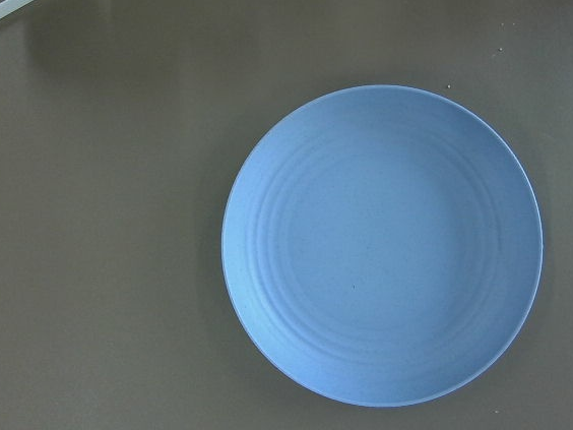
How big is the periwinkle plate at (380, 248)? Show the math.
Actual size ≈ 22.9 cm
Edges: (382, 85), (382, 407)
Size in the image = 407 − 85 = 322 px
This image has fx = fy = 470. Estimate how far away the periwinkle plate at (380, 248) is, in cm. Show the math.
Depth = focal length × actual size ÷ size in the image = 470 × 22.9 ÷ 322 = 33.4 cm
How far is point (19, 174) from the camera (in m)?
0.365
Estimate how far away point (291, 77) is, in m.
0.365
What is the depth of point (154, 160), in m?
0.365
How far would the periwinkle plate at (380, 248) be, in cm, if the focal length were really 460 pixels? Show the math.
Depth = focal length × actual size ÷ size in the image = 460 × 22.9 ÷ 322 = 32.7 cm
